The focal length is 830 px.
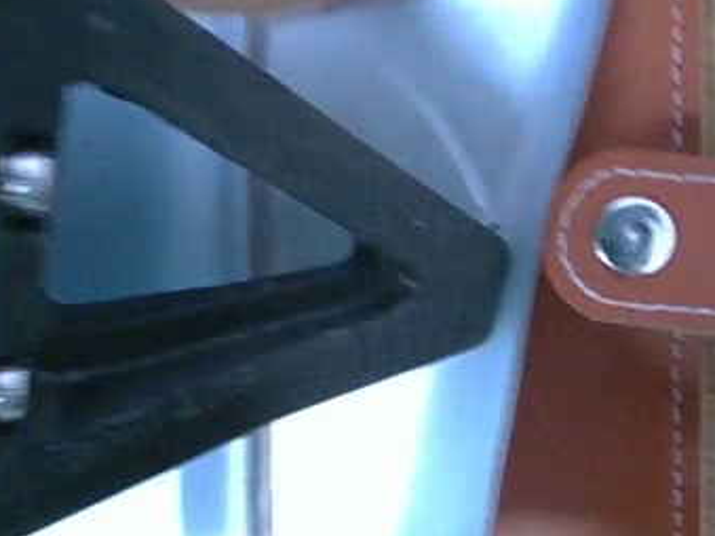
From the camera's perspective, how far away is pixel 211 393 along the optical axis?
0.308 feet

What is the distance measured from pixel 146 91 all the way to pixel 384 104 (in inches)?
2.48

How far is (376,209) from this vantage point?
0.327 ft

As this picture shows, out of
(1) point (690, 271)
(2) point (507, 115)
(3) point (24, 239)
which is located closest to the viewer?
(3) point (24, 239)

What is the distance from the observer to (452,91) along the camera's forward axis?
0.131 meters

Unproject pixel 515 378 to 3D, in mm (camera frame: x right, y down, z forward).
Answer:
(24, 17, 124)

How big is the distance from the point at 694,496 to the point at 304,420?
0.062 m

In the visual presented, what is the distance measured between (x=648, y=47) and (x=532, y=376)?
51 mm

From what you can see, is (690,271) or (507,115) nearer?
(690,271)

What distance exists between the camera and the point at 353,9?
0.141m

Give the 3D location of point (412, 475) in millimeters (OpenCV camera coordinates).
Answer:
(9, 33, 131)

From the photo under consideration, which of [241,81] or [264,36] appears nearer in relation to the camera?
[241,81]

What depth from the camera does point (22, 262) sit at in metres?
0.077

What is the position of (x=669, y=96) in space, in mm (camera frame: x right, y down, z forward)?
(45, -25, 121)

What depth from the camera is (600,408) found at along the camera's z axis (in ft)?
0.399

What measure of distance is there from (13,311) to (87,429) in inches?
0.61

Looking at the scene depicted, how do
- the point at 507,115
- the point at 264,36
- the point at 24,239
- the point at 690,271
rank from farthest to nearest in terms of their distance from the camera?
the point at 264,36 → the point at 507,115 → the point at 690,271 → the point at 24,239

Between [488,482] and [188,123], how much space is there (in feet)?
0.236

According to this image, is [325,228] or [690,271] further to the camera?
[325,228]

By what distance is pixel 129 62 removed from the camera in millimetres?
77

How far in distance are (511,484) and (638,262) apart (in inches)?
1.72

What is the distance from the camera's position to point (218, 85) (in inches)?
3.29

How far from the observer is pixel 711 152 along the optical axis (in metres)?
0.119
